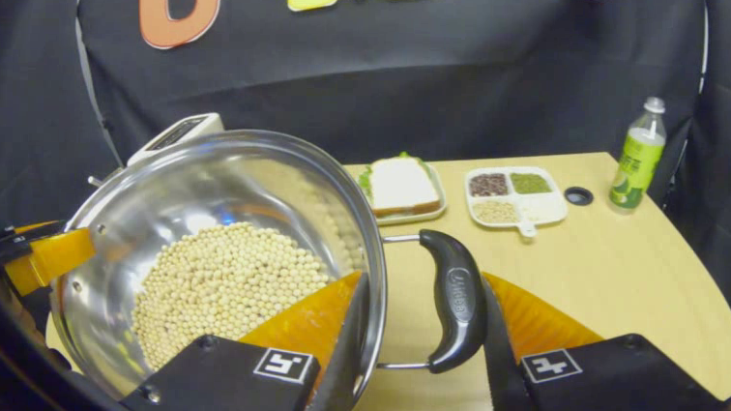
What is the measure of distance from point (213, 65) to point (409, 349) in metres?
0.765

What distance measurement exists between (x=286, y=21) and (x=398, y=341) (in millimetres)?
702

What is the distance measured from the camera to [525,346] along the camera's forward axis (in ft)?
0.257

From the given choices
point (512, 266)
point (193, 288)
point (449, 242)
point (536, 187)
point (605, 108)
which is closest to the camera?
point (449, 242)

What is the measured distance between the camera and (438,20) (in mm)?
520

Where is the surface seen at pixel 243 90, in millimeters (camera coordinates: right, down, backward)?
(-307, -297, -661)

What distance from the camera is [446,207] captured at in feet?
1.614

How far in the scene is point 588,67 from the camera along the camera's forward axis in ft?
1.677

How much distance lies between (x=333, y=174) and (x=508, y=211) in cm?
34.8

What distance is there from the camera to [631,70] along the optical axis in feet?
1.573

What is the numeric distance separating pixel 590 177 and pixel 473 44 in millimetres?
397

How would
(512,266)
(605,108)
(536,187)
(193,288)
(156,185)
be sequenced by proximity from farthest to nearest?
(605,108)
(536,187)
(512,266)
(156,185)
(193,288)

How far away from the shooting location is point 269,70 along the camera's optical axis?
0.629m

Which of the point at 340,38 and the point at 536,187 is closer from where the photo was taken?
the point at 536,187

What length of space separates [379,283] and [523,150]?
70.2cm

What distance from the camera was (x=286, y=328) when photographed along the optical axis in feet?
0.335

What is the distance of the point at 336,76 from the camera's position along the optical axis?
624 mm

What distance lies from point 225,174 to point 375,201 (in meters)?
0.270

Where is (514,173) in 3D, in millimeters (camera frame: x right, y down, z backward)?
(268, -59, -508)

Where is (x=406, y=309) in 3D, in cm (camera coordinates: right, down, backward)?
(4.4, 14.4, -35.4)

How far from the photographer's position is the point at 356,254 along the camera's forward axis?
0.600 ft

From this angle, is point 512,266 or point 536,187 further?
point 536,187
